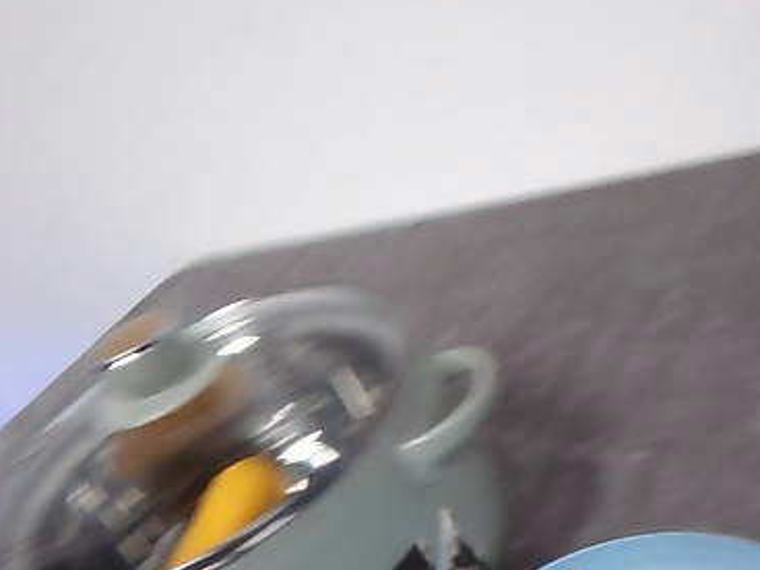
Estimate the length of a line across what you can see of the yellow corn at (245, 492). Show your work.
True size ≈ 6.3 cm
Edges: (182, 534), (280, 469)
Apparent size = sqrt((280 - 182)^2 + (534 - 469)^2) = 118 px
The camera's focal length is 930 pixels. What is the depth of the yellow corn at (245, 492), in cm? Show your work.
Depth = focal length * true size / apparent size = 930 * 6.3 / 118 = 49.7 cm
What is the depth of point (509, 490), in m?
0.545
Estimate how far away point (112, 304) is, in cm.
121.7
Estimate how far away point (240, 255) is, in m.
1.085
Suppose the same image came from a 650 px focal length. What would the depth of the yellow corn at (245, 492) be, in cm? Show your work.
Depth = focal length * true size / apparent size = 650 * 6.3 / 118 = 34.7 cm
